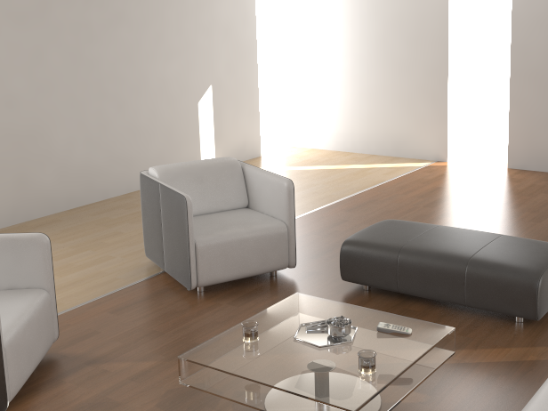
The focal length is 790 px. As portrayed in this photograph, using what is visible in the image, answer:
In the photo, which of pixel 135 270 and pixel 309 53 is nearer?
pixel 135 270

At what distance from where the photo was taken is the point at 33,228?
672cm

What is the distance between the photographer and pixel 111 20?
290 inches

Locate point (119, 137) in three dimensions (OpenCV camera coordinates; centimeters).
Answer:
(-148, -66, 765)

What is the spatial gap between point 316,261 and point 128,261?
1349 millimetres

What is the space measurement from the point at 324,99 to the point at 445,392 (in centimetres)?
628

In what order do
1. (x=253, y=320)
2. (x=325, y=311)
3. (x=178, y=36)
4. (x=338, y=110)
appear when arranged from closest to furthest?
(x=253, y=320) < (x=325, y=311) < (x=178, y=36) < (x=338, y=110)

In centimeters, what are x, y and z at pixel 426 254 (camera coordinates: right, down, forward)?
(90, 29, 462)

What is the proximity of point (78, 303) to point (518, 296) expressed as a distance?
264cm

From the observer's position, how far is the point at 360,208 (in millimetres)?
6946

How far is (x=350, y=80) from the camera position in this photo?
9291 mm

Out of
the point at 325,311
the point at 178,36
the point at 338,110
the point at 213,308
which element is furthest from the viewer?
the point at 338,110

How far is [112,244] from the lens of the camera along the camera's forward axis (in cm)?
619

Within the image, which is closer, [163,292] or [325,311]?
[325,311]

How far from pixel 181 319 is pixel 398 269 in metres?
1.31

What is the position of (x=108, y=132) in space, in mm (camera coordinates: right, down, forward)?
(-1559, -689, 7533)

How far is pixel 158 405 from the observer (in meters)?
3.71

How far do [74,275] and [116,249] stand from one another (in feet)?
1.92

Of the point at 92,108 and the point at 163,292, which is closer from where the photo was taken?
the point at 163,292

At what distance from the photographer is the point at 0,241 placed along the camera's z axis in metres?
4.13

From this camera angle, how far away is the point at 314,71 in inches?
377

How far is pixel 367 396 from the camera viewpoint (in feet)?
10.1

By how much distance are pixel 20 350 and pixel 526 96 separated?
19.8ft
